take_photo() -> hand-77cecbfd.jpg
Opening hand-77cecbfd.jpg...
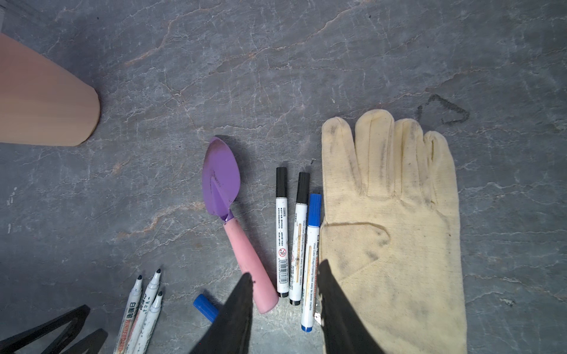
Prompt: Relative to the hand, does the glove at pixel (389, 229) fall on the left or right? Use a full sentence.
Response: In this image, the glove at pixel (389, 229) sits on the gripper's right.

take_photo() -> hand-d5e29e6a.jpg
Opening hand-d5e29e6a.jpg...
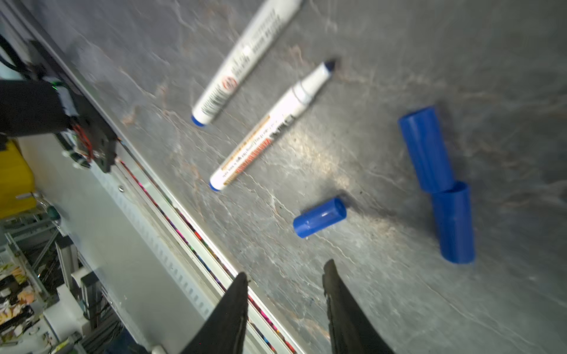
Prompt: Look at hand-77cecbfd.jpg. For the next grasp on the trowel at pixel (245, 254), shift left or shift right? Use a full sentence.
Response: To line up with the trowel at pixel (245, 254), the gripper must shift left.

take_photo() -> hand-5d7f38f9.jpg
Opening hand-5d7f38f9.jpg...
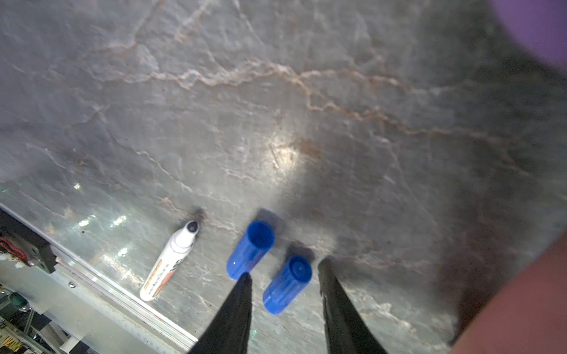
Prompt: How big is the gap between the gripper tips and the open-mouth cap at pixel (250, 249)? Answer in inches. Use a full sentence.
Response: Distance from the claw tips to the open-mouth cap at pixel (250, 249) is estimated at 1 in.

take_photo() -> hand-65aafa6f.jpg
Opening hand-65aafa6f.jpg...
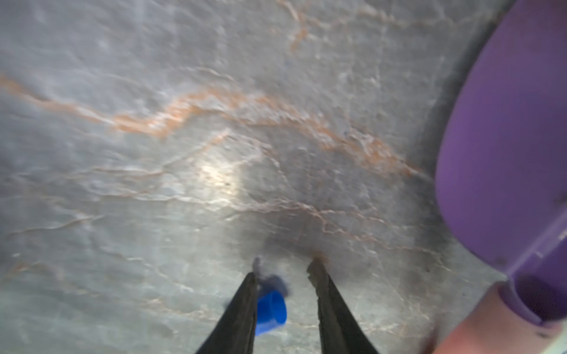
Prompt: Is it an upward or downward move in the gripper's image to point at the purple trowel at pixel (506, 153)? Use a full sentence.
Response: To face the purple trowel at pixel (506, 153) head-on, the arm should shift in its camera frame up.

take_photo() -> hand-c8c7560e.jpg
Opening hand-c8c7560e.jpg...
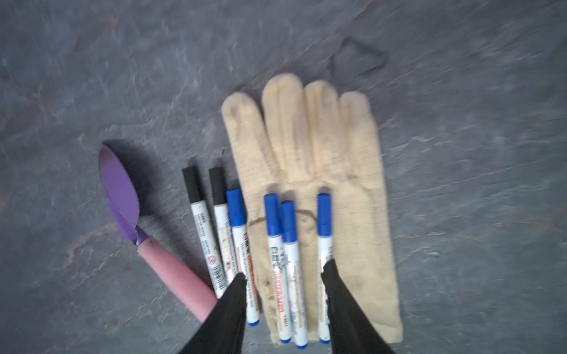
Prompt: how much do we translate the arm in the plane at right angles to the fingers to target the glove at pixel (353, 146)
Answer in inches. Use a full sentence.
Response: The lateral and vertical move bringing the gripper in line with the glove at pixel (353, 146) is 2 in to the right and 1 in up.

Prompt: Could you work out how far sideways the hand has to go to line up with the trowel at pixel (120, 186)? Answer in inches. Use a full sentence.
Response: In the left-right direction, the trowel at pixel (120, 186) is displaced from the claw by 6 in to the left.

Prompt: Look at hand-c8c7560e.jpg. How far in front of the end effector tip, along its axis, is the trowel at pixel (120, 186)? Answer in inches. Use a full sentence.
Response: In the gripper's forward direction, the gap from the tips to the trowel at pixel (120, 186) measures 4 in.

